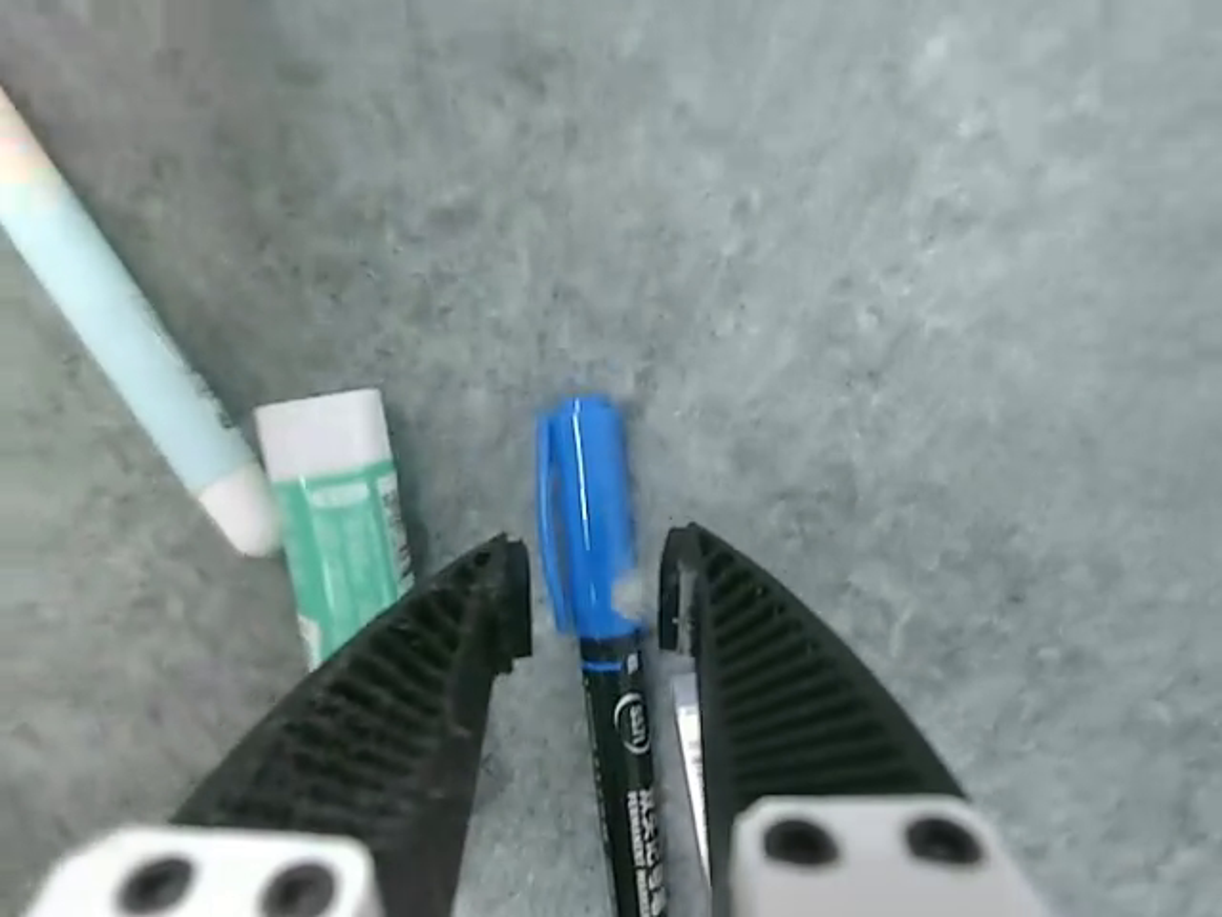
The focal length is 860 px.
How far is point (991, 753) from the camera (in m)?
0.156
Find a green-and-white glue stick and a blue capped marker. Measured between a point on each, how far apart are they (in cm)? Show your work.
Green-and-white glue stick: at (340, 537), depth ≈ 13.6 cm
Blue capped marker: at (583, 505), depth ≈ 14.1 cm
Offset in the image plane ≈ 3.8 cm
Depth offset = 14.1 - 13.6 = 0.5 cm
Straight-line distance = √(offset in the image plane² + depth offset²) = √(3.8² + 0.5²) = 3.8 cm
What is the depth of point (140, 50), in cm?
14.7
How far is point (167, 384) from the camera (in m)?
0.143
